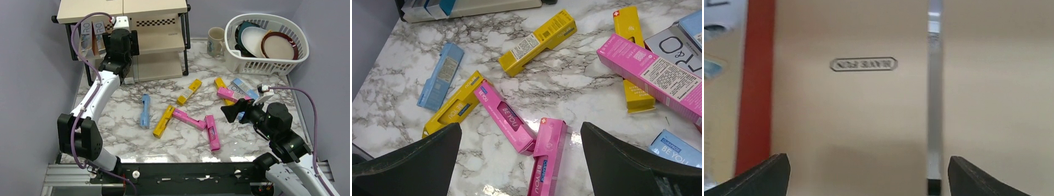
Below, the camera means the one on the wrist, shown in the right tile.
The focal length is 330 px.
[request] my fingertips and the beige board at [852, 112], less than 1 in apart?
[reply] no
